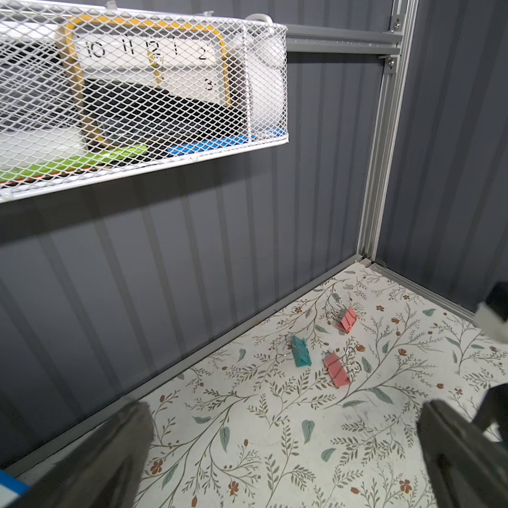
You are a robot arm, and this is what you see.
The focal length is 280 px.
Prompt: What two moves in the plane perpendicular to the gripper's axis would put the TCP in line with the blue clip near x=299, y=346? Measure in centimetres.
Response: 3.4cm right, 28.3cm down

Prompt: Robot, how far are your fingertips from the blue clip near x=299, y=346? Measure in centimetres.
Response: about 43.1cm

